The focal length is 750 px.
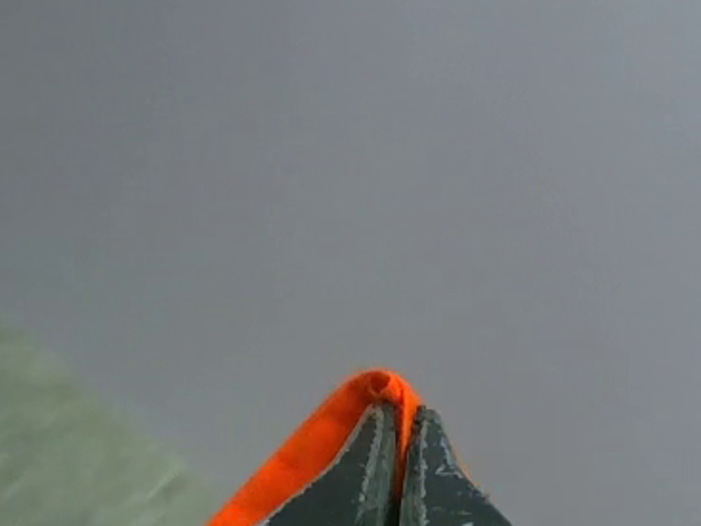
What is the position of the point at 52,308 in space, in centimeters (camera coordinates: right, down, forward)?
(-27.9, 4.5, 74.0)

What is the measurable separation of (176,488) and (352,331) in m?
0.245

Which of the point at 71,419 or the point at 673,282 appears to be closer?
the point at 673,282

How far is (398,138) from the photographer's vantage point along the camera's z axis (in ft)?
1.951

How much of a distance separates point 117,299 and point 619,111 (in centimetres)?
47.2

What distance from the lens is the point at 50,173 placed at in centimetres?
67.3

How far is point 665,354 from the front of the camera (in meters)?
0.630

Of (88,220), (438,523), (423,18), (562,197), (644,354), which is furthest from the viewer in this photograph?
(88,220)

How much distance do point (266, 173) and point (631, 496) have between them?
471 mm

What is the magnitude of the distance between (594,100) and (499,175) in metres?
0.091

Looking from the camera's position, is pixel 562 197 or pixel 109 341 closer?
pixel 562 197

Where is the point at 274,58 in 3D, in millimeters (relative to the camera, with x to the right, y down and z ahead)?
(-55, -152, 587)

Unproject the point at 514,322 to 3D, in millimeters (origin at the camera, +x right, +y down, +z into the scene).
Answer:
(145, 52, 646)

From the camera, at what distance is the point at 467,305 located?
649mm

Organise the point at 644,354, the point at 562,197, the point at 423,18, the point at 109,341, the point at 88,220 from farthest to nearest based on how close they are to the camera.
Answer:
the point at 109,341
the point at 88,220
the point at 644,354
the point at 562,197
the point at 423,18

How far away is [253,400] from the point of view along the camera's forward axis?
74.6 centimetres

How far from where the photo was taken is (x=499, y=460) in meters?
0.721

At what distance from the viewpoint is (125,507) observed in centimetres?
69.4

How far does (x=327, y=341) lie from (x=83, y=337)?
24.2cm

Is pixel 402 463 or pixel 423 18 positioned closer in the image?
pixel 402 463

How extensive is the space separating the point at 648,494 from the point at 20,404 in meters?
0.598

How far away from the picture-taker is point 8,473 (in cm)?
63.9

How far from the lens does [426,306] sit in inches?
25.88
